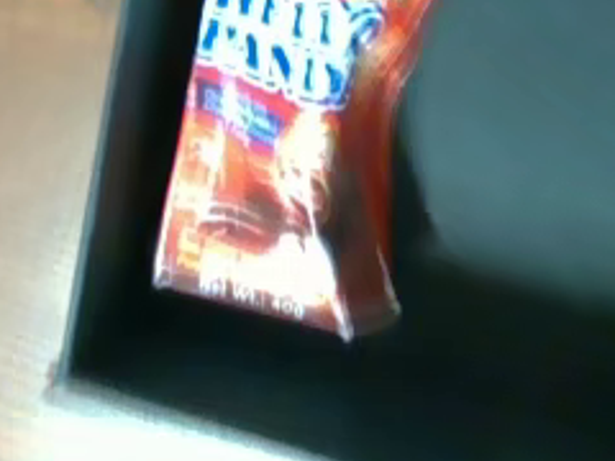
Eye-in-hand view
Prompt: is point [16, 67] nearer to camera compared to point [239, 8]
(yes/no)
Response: no

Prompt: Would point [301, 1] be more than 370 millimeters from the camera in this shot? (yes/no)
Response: no

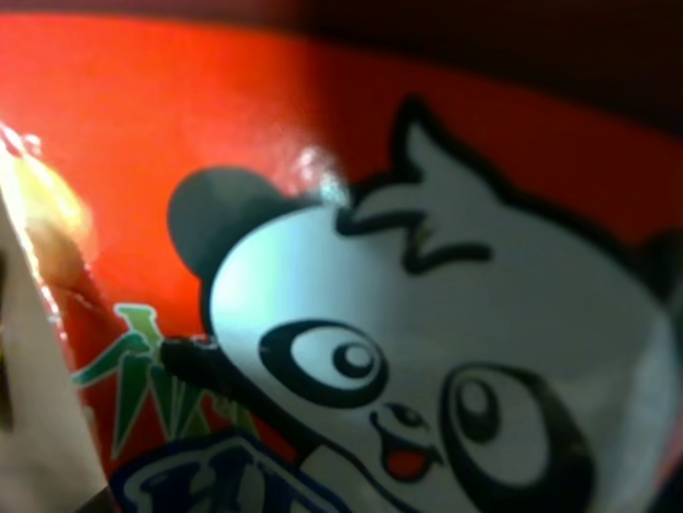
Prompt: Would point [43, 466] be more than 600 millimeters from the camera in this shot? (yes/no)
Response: no

